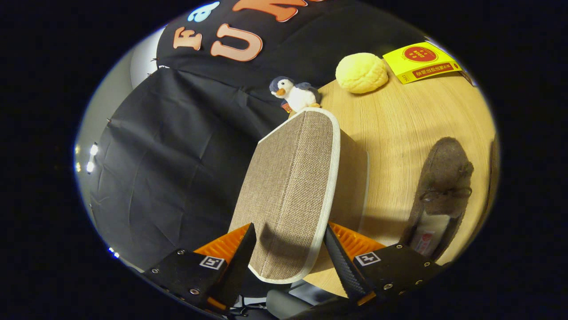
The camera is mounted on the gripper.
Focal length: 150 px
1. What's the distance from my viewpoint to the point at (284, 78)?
Approximately 45.5 cm.
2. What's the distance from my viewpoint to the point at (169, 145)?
Approximately 62.3 cm.
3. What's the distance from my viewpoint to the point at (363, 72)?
Approximately 25.7 cm.
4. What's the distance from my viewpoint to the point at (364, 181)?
Approximately 23.8 cm.
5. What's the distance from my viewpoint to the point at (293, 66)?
Approximately 57.4 cm.
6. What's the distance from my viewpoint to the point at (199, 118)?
Approximately 72.4 cm.
